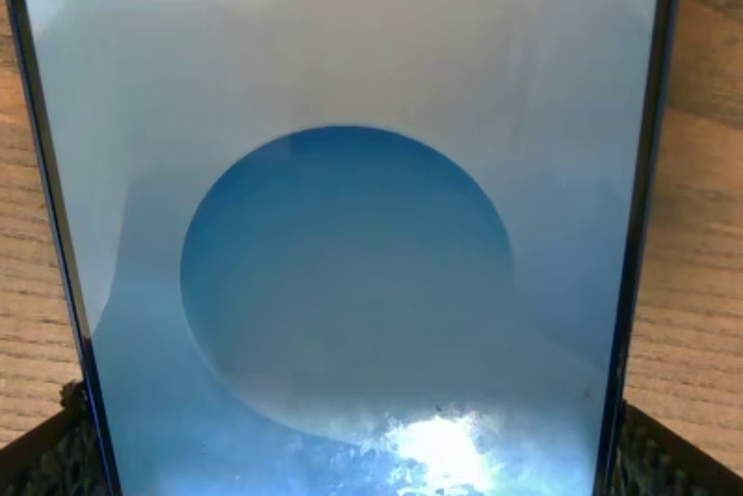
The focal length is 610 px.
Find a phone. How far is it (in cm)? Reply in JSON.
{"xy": [344, 77], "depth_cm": 6.9}
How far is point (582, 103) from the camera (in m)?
0.070
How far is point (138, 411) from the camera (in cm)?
8.5
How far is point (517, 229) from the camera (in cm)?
7.5
